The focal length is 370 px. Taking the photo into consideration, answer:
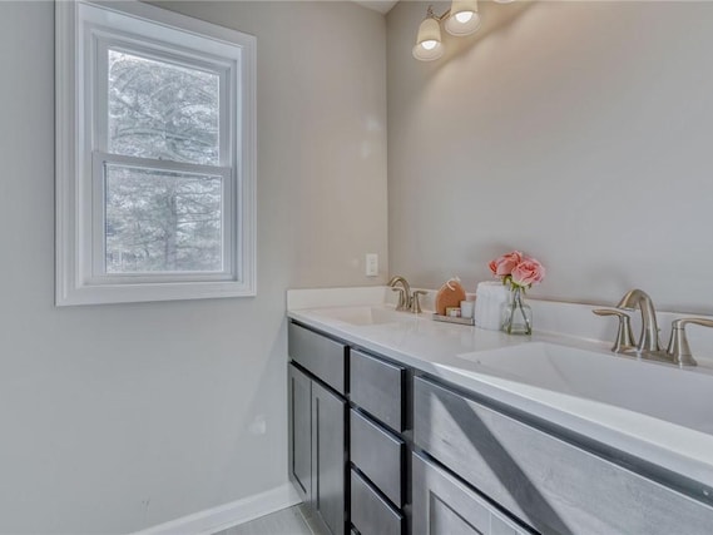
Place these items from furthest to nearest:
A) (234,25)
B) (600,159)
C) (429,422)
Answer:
1. (234,25)
2. (600,159)
3. (429,422)

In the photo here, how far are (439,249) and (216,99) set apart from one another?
1294 millimetres

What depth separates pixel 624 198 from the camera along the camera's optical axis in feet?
3.49

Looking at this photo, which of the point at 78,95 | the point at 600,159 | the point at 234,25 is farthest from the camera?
the point at 234,25

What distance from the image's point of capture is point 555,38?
124 cm

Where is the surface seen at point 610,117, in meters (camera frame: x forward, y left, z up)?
(1.09, -0.77, 0.45)

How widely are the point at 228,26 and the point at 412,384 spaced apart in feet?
5.66

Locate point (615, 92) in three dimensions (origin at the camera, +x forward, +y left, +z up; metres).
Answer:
(1.08, -0.77, 0.52)

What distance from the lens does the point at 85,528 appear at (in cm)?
142

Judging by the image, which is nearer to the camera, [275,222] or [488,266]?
[488,266]

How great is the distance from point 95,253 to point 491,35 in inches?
71.9

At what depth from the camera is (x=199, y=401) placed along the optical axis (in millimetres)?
1614

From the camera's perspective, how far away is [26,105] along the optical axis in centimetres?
132

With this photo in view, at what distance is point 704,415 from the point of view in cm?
77

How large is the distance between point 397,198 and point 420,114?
44 centimetres

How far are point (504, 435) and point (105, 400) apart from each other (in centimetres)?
149

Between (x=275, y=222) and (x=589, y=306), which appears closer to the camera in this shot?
(x=589, y=306)

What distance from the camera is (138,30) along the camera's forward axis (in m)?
1.55

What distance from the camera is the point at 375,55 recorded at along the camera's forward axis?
6.86 ft

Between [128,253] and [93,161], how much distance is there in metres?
0.39

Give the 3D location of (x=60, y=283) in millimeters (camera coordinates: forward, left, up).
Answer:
(1354, 1086, -60)

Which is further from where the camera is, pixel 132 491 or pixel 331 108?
pixel 331 108

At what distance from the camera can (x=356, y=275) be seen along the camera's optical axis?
2.01m
